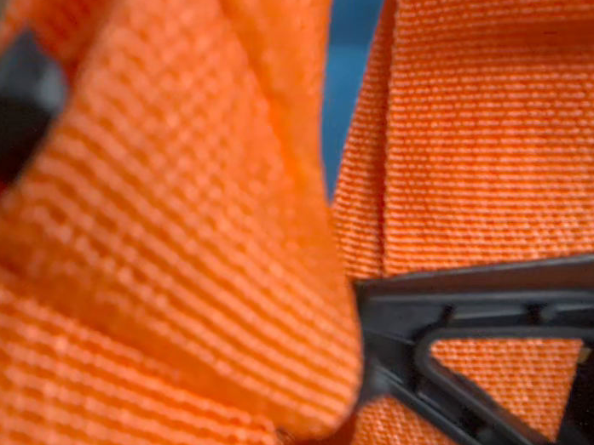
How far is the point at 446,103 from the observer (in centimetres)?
12.6

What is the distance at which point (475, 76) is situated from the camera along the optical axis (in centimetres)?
12.5

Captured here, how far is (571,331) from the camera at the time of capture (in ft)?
0.43

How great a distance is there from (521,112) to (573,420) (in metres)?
0.07

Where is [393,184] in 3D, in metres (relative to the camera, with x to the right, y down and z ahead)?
(0.016, -0.007, 0.128)

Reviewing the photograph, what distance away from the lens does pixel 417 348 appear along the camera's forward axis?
129 millimetres

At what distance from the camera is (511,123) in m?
0.13

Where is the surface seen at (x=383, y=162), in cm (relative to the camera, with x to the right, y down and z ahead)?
(1.5, -1.1, 12.9)

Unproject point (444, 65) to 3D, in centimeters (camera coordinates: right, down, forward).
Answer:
(2.4, -2.7, 12.5)

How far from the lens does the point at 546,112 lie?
0.417 feet

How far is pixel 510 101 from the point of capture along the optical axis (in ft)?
0.41

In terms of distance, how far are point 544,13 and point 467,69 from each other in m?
0.01

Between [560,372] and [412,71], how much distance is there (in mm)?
66

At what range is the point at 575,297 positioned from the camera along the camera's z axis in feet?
0.42

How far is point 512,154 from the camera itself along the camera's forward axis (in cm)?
12.8

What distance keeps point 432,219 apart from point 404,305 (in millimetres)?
17
